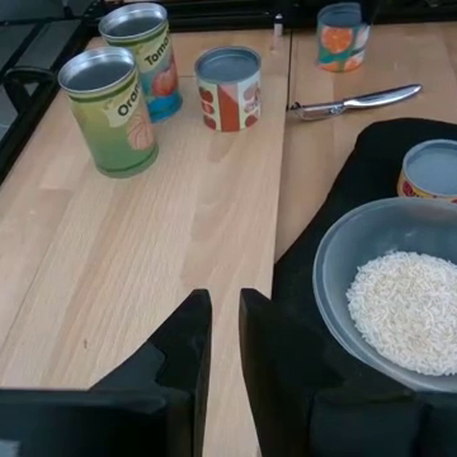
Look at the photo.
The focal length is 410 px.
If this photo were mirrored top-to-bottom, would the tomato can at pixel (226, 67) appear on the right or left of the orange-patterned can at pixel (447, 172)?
left
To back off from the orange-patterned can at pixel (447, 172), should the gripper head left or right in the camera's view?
left
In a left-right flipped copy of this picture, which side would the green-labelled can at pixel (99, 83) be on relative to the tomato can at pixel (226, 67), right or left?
right
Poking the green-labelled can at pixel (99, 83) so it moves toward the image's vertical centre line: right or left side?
left
